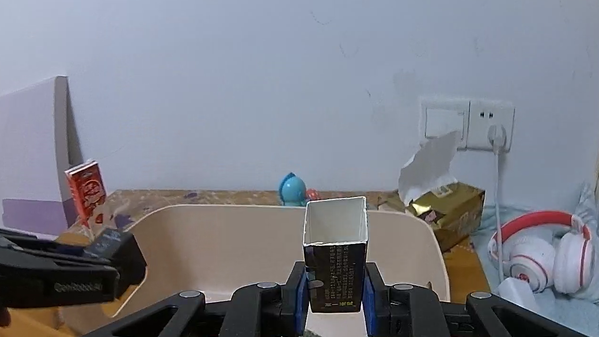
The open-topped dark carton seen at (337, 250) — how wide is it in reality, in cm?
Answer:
~2.1 cm
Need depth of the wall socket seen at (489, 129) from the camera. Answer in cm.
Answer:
~59.1 cm
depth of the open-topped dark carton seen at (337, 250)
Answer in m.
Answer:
~0.115 m
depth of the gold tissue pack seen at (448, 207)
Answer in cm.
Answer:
~45.6 cm
